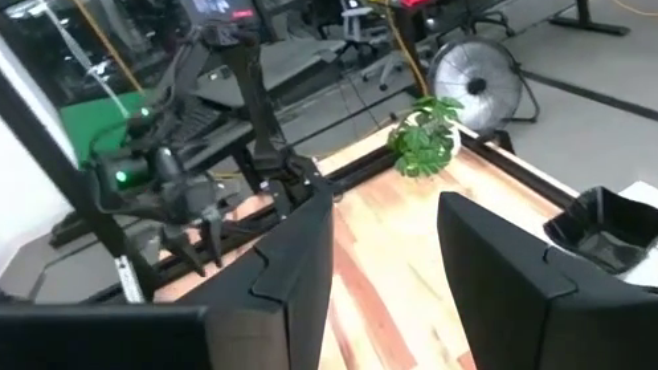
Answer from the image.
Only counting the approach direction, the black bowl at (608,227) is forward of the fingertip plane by 28.5 cm.
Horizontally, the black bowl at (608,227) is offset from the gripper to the right.
